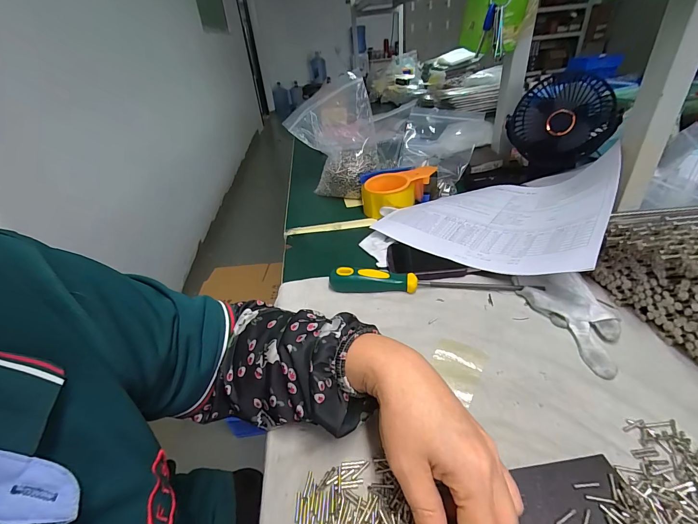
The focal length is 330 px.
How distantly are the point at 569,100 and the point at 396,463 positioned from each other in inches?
23.93

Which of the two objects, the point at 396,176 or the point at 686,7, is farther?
the point at 396,176

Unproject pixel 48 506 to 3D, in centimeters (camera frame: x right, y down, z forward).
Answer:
(-13.1, 10.6, 14.5)

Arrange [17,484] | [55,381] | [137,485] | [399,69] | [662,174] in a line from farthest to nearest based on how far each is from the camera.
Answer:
[399,69] → [662,174] → [137,485] → [55,381] → [17,484]

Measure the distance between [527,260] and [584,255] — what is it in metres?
0.063

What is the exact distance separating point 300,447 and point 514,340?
0.755 feet

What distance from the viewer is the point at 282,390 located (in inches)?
10.23

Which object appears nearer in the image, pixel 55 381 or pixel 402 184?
pixel 55 381

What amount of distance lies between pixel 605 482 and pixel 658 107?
0.368m

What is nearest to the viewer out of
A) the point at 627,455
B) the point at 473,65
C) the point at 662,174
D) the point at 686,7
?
the point at 627,455

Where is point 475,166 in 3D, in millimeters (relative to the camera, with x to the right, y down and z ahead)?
(247, -186, 651)

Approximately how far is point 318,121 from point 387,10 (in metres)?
2.206

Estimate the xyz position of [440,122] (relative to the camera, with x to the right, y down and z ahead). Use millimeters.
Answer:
(189, -289, 691)

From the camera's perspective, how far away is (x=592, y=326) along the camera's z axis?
33.9cm

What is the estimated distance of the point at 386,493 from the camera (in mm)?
232

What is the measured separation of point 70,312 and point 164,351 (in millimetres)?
67

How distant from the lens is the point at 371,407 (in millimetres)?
264

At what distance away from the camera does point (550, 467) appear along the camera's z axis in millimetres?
241

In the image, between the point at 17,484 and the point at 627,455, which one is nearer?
the point at 17,484

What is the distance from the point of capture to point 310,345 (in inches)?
9.97

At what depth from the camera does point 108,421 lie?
185 mm

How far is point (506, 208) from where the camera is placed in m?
0.496

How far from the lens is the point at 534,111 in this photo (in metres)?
0.574
